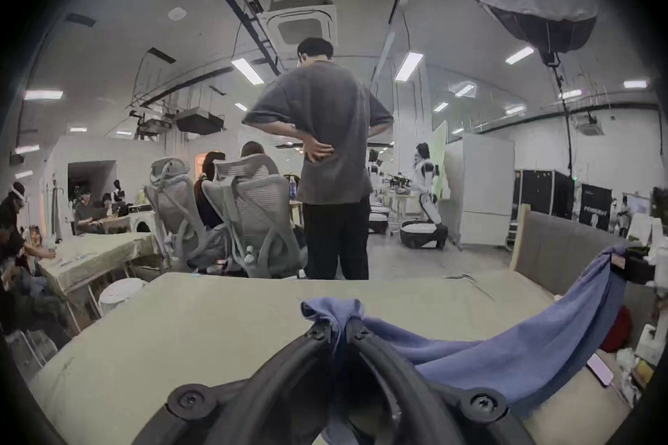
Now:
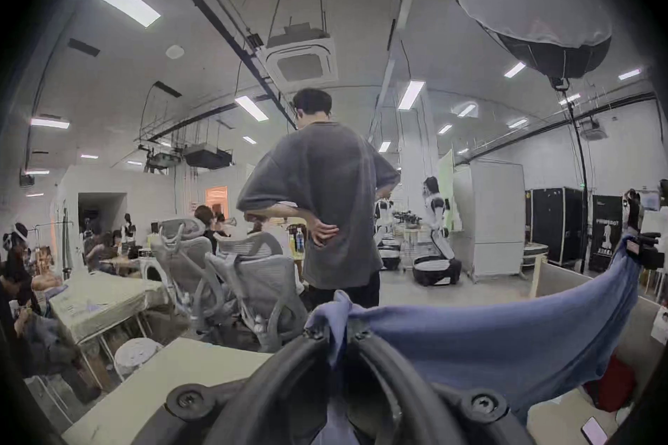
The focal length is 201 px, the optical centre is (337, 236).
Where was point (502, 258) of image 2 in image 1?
[488, 229]
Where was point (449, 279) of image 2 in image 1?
[435, 243]
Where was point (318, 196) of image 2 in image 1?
[317, 119]
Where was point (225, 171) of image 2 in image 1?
[216, 137]
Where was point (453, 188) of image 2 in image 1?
[444, 159]
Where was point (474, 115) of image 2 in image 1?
[471, 96]
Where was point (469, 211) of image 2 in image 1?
[458, 180]
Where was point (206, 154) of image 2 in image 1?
[198, 118]
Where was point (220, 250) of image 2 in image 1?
[218, 173]
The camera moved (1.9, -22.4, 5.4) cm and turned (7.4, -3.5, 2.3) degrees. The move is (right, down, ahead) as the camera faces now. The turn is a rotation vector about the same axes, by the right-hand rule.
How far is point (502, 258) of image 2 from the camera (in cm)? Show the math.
Match in image 1: (488, 229)
Lens distortion: too large to triangulate
Estimated depth ≈ 239.7 cm
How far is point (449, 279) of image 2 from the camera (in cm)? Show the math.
Match in image 1: (435, 243)
Lens distortion: too large to triangulate
Estimated depth ≈ 251.3 cm
